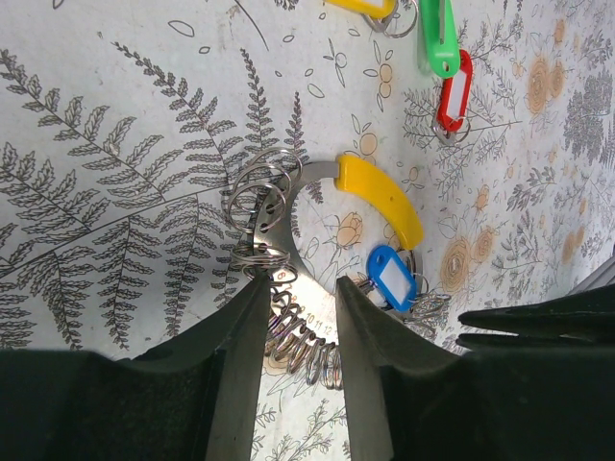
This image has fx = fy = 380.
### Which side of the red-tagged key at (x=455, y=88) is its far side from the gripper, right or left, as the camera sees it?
right

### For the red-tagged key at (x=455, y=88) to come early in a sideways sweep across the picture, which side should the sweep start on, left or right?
right

